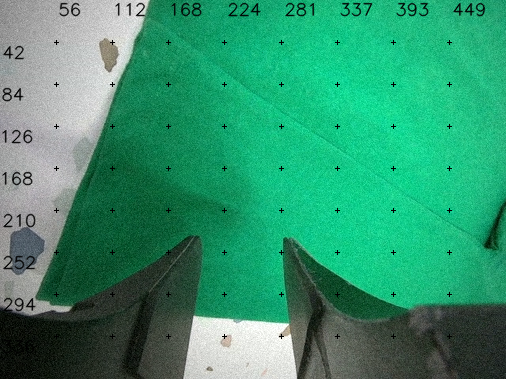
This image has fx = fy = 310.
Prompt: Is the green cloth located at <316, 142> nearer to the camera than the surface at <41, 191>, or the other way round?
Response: surface at <41, 191>

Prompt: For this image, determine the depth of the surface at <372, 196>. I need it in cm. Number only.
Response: 22.5

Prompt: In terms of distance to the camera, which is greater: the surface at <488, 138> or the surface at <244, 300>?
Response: surface at <488, 138>

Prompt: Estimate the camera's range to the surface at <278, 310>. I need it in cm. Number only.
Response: 21.1

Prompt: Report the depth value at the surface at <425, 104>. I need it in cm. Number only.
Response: 22.3

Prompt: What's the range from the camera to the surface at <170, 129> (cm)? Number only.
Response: 14.4

